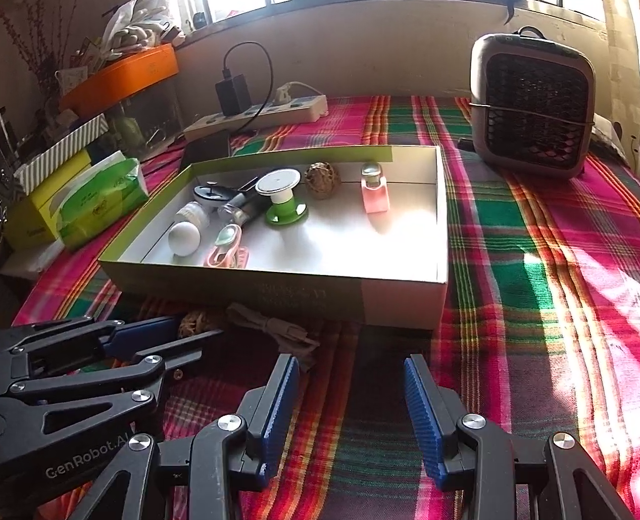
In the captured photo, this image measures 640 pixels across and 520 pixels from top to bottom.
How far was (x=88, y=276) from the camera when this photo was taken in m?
0.26

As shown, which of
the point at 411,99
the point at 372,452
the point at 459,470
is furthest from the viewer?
the point at 411,99

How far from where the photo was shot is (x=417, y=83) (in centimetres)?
49.1

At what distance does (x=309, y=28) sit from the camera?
469mm

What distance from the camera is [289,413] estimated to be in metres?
0.09

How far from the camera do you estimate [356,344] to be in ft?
0.49

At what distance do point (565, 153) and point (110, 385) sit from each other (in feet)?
1.12

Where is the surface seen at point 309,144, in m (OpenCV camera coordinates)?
(-0.014, -0.138, 0.353)

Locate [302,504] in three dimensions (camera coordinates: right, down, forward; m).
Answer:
(-0.009, 0.097, 0.096)

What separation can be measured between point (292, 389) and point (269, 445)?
0.03 metres

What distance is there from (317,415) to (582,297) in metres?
0.17

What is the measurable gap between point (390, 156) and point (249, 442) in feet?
0.74

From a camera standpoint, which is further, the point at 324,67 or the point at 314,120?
the point at 324,67

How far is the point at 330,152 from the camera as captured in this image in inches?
9.85

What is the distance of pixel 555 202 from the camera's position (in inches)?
8.05

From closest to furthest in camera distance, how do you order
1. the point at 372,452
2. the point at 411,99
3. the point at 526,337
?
the point at 372,452, the point at 526,337, the point at 411,99

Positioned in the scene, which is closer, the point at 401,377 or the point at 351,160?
the point at 401,377

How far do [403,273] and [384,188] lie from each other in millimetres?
67

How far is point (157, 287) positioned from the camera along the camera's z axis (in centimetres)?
19.0

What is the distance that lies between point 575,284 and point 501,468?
151mm

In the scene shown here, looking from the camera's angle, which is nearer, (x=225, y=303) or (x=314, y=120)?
(x=225, y=303)

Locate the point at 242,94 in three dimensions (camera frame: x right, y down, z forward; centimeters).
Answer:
(-13.6, -28.2, 46.7)

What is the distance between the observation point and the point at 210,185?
0.921 ft
